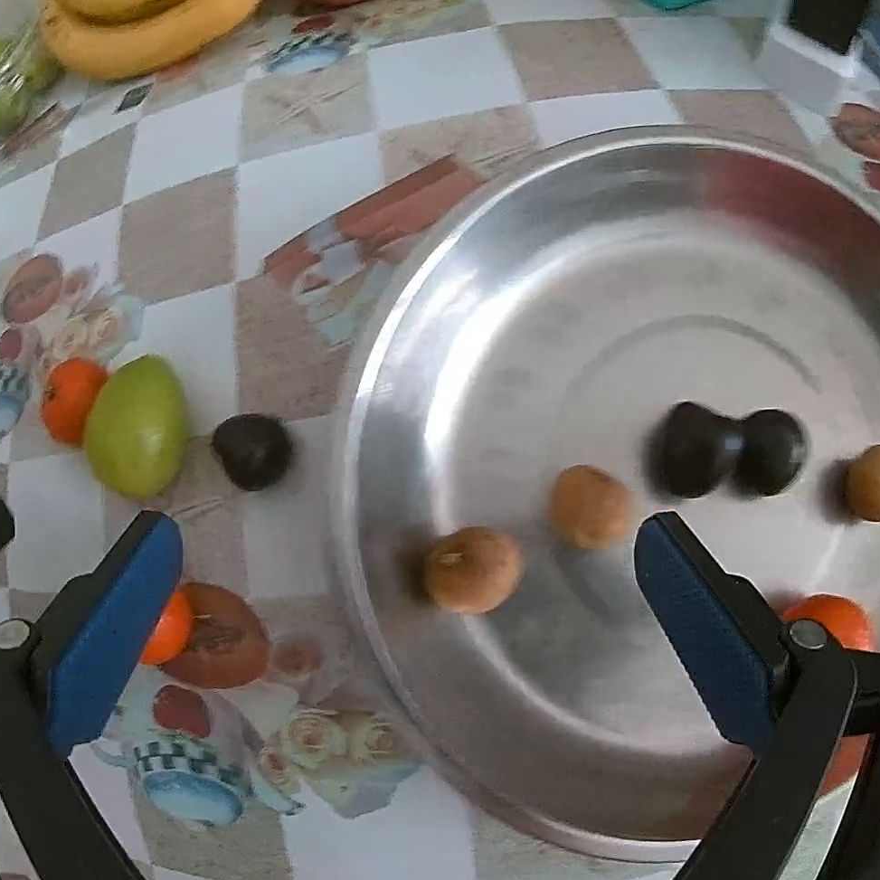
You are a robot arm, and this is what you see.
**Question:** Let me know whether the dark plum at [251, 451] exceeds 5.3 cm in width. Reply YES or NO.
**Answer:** NO

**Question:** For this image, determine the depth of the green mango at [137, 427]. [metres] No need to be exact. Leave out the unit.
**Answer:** 0.17

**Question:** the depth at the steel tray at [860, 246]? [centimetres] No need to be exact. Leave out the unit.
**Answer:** 15

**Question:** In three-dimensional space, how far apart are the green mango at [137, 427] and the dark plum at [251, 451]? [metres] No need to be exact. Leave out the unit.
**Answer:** 0.04

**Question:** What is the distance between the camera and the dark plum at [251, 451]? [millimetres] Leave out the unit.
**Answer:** 173

